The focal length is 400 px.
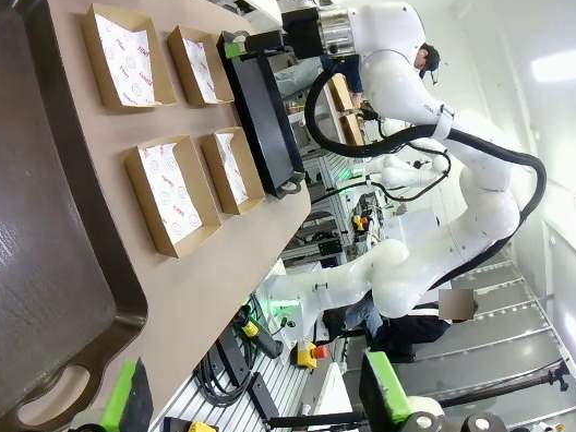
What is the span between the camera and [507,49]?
3.327 m

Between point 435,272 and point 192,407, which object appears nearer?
point 192,407

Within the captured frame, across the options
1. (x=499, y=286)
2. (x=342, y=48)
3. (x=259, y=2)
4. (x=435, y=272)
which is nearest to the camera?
(x=342, y=48)

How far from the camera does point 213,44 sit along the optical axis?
2.507ft

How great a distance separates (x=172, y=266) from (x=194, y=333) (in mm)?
92

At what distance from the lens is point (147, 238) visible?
0.450 meters

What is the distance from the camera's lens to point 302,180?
111.8 centimetres

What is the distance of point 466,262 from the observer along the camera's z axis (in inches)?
32.74

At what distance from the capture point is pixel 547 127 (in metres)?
3.042

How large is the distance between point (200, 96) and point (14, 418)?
54.5cm

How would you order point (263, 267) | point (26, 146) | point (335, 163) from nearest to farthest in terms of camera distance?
point (26, 146) < point (263, 267) < point (335, 163)

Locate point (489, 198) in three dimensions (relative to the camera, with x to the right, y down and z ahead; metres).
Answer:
(0.406, -0.040, 0.725)

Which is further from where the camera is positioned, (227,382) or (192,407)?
(227,382)

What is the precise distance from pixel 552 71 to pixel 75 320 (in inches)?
142.68

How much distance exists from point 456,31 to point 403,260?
13.568 ft

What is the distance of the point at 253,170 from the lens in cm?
79.5

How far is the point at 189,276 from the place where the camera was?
51.0cm

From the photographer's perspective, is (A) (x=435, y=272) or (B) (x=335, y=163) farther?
(B) (x=335, y=163)

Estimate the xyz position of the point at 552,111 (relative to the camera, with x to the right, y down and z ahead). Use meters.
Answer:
(2.353, -0.945, 2.872)

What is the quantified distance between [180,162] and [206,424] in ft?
1.518

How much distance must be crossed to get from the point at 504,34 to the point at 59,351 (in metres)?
4.296

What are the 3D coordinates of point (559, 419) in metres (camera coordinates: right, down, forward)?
(2.436, 1.745, 2.561)

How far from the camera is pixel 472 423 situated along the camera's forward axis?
81 millimetres
